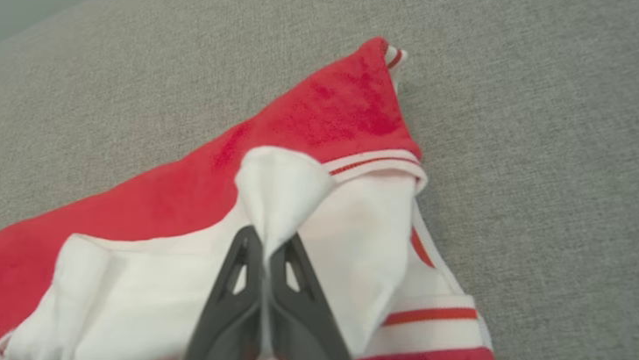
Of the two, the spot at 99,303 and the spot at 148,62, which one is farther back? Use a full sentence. Of the spot at 99,303 and the spot at 148,62, the more distant from the viewpoint is the spot at 148,62.
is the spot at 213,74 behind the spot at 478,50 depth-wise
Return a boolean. true
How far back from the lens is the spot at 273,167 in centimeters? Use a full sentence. In camera coordinates, the spot at 273,167 has a depth of 9.1cm.
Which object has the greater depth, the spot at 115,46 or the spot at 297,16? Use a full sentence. As for the spot at 115,46 and the spot at 297,16, the farther away is the spot at 115,46.
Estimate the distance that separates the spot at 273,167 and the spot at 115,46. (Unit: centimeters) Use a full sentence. The actual distance between the spot at 273,167 and the spot at 115,46 is close to 27.0cm.
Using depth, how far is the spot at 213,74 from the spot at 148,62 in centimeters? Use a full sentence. The distance separating the spot at 213,74 and the spot at 148,62 is roughly 5.8cm.
